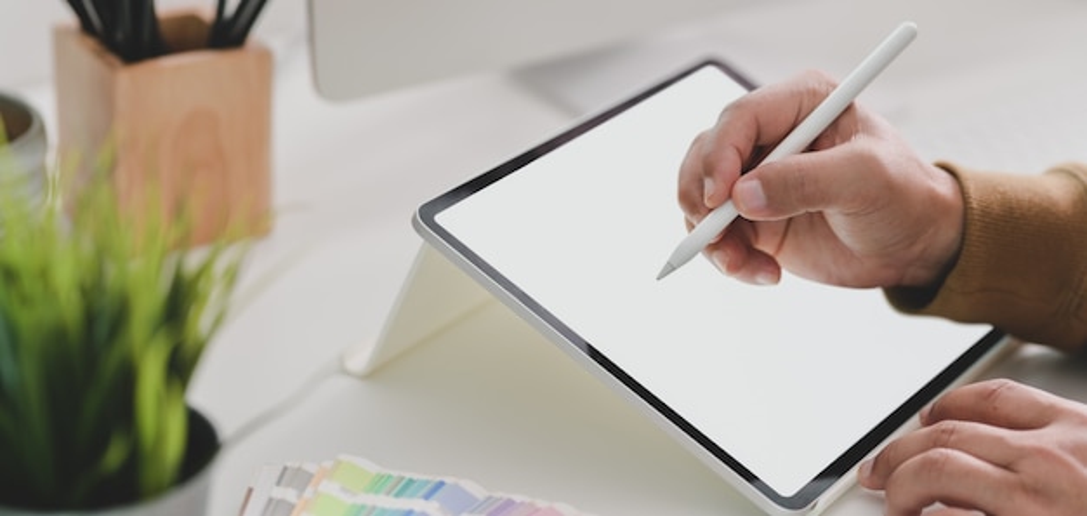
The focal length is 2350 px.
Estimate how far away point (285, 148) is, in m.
1.317
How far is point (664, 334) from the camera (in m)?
1.082
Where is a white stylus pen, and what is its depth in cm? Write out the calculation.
Position in the image: (799, 141)
Edge pixels: (657, 277), (914, 26)
Span in the image = √((914 − 657)² + (277 − 26)²) = 359 px
True span ≈ 16.7 cm
Depth = focal length × true span ÷ span in the image = 2350 × 16.7 ÷ 359 = 109.3 cm
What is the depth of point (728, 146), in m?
1.094
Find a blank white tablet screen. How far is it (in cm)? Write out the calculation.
Position in the image: (697, 317)
Edge pixels: (509, 176), (879, 421)
Span in the image = √((879 − 509)² + (421 − 176)²) = 444 px
True span ≈ 20.8 cm
Depth = focal length × true span ÷ span in the image = 2350 × 20.8 ÷ 444 = 110.1 cm
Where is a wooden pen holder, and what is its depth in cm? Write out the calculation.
Position in the image: (172, 125)
Edge pixels: (54, 51), (270, 188)
Span in the image = √((270 − 54)² + (188 − 51)²) = 256 px
True span ≈ 12.6 cm
Depth = focal length × true span ÷ span in the image = 2350 × 12.6 ÷ 256 = 115.7 cm
